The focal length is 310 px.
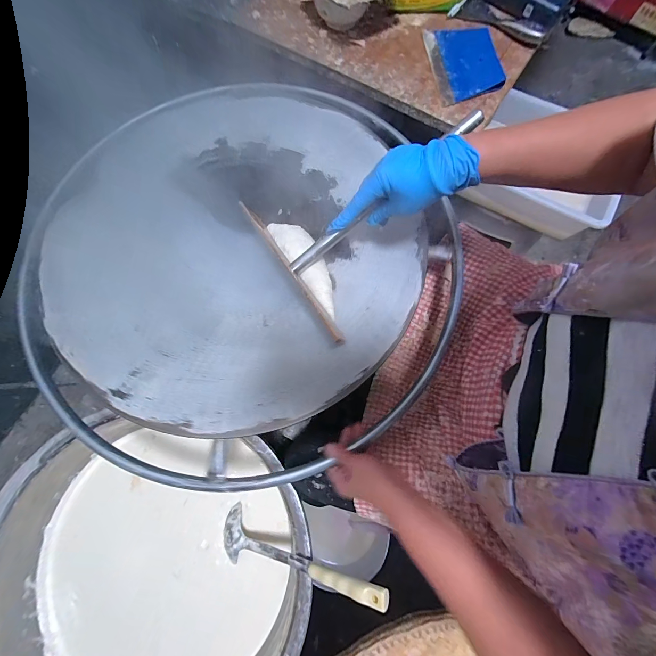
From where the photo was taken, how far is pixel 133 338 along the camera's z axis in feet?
1.406

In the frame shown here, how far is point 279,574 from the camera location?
572 millimetres

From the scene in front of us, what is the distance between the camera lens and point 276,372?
41.2 centimetres

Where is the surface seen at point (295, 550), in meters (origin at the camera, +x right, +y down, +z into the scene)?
(-0.053, 0.368, 0.508)

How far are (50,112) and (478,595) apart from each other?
1.540 meters

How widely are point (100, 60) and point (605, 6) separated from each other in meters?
1.980

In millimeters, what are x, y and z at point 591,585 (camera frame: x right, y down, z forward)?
(167, 163, 194)

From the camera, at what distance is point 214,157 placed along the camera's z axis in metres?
0.520

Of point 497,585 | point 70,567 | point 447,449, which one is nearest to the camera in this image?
point 497,585

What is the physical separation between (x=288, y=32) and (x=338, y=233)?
54.9 cm

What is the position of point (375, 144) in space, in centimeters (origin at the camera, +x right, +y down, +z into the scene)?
(8.1, -31.1, 51.9)

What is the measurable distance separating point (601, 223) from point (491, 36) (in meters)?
0.440

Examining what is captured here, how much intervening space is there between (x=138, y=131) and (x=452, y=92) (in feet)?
1.881

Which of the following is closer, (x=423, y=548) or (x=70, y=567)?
(x=423, y=548)

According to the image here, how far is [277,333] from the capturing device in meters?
0.429

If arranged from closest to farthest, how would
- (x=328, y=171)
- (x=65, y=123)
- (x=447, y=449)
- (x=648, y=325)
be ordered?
(x=648, y=325) → (x=447, y=449) → (x=328, y=171) → (x=65, y=123)

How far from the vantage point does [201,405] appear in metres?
0.401

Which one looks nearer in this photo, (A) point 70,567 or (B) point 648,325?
(B) point 648,325

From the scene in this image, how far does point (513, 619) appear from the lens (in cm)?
26.6

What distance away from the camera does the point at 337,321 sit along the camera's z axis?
1.411 ft

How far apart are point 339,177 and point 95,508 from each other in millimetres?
751

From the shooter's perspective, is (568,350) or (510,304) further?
(510,304)

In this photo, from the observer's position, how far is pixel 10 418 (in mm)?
882
